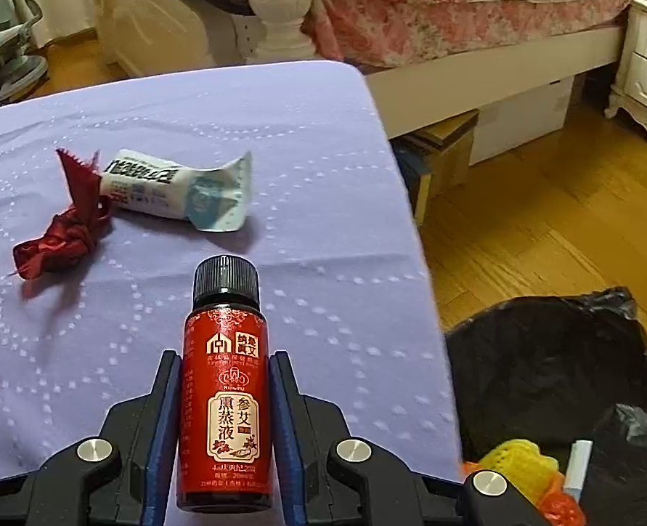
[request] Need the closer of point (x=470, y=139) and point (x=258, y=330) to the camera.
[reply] point (x=258, y=330)
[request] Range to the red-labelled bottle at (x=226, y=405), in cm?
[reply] 9.9
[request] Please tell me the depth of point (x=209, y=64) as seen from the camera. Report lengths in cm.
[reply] 86.3
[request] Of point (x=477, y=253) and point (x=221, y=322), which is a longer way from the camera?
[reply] point (x=477, y=253)
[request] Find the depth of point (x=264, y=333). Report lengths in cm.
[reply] 11.8
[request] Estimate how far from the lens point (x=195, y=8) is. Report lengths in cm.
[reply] 79.2
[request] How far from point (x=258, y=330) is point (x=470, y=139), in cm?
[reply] 111.7
